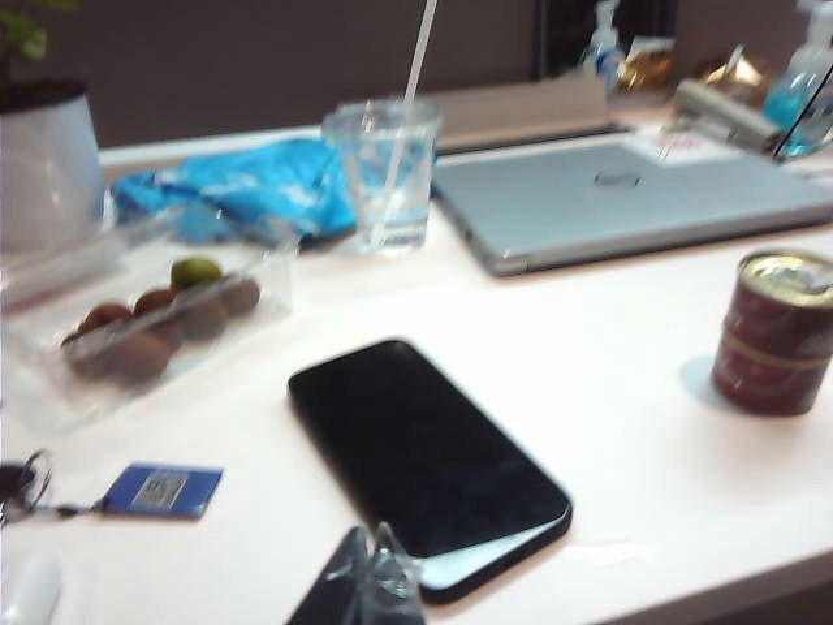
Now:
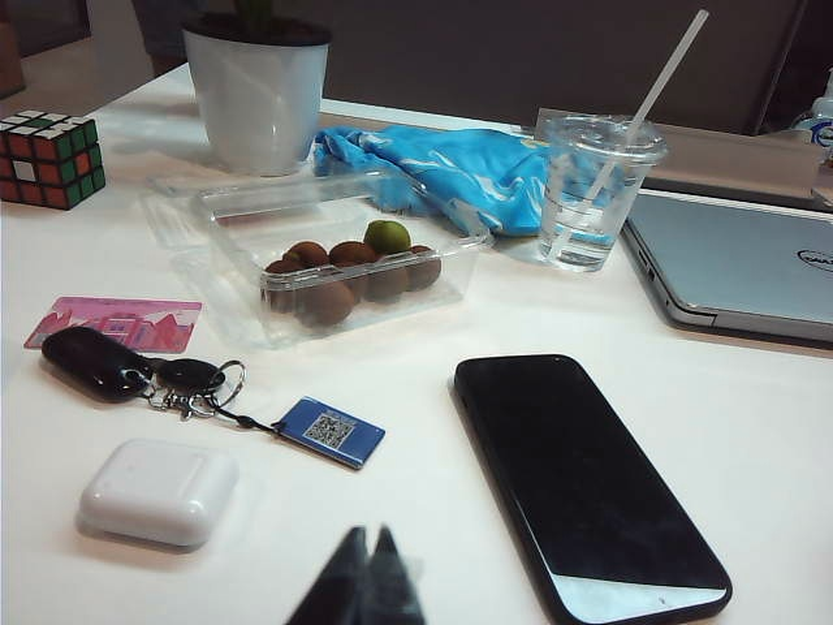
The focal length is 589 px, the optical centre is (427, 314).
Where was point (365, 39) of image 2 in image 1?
[138, 79]
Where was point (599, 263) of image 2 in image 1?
[421, 238]
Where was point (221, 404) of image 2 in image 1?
[35, 500]
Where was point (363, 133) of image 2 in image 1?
[158, 174]
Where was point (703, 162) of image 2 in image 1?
[504, 118]
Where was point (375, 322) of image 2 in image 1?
[200, 362]
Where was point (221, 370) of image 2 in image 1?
[29, 465]
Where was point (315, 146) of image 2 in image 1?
[110, 200]
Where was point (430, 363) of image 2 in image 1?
[264, 386]
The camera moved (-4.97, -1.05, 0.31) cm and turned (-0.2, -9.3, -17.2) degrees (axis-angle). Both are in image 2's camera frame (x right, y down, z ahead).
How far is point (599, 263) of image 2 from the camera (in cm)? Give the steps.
Match in image 1: (421, 238)
Lens distortion: small
With the camera's turn undone = (421, 238) rotated by (0.2, 9.3, 17.2) degrees = (539, 251)
Parallax in x = 539 - 599 = -60 px
Pixels from centre = 539 - 427 = 112 px
Depth = (focal length * move right - pixels from centre * move ahead) / parallax = (589 * (-4.97) - 112 * 0.31) / (-60) = (-2927.33 - 34.72) / (-60) = -2962.05 / (-60) = 49.4 cm
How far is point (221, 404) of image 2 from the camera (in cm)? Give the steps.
Match in image 1: (35, 500)
Lens distortion: small
With the camera's turn undone = (35, 500) rotated by (0.2, 9.3, 17.2) degrees = (127, 382)
Parallax in x = 127 - 221 = -94 px
Pixels from centre = 127 - 427 = -300 px
Depth = (focal length * move right - pixels from centre * move ahead) / parallax = (589 * (-4.97) - (-300) * 0.31) / (-94) = (-2927.33 - (-93)) / (-94) = -2834.33 / (-94) = 30.2 cm
